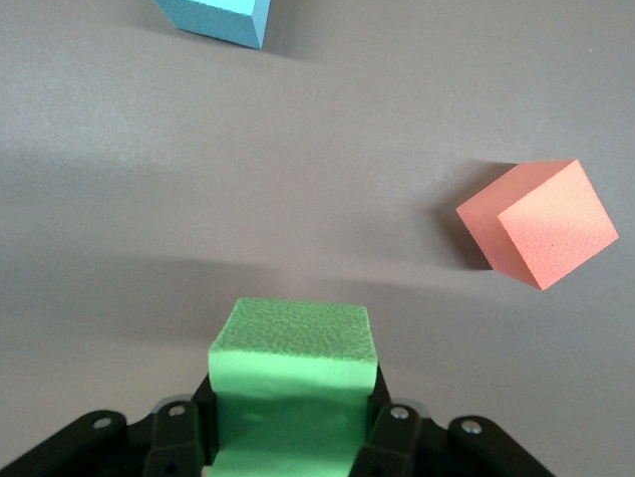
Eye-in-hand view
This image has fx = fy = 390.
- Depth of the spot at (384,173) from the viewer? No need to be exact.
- 29 cm
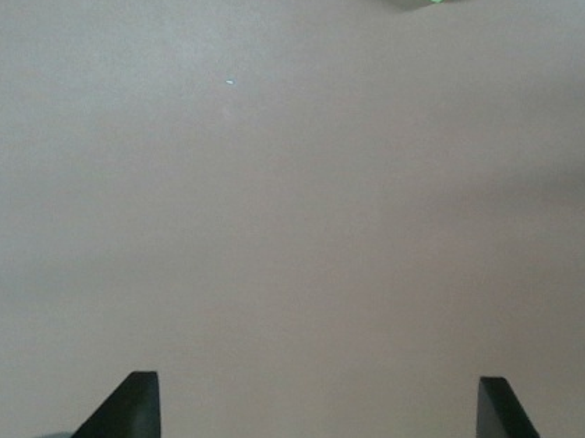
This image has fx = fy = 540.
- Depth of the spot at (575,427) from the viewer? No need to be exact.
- 61 cm
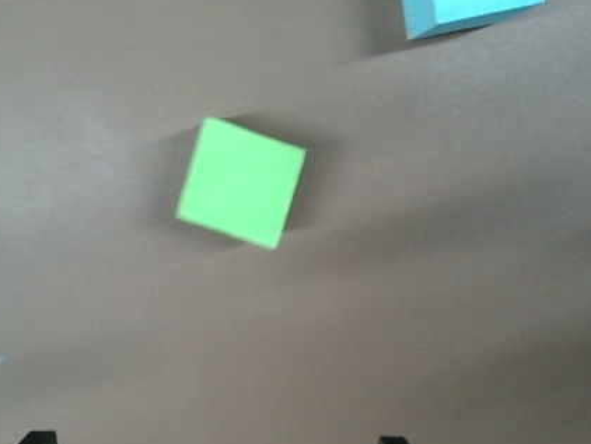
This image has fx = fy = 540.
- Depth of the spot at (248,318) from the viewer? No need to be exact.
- 39 cm
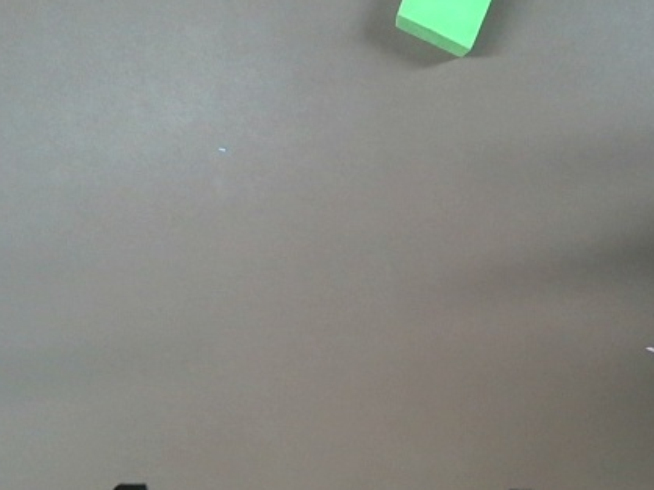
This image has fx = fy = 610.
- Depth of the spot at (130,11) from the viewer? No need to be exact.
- 54 cm
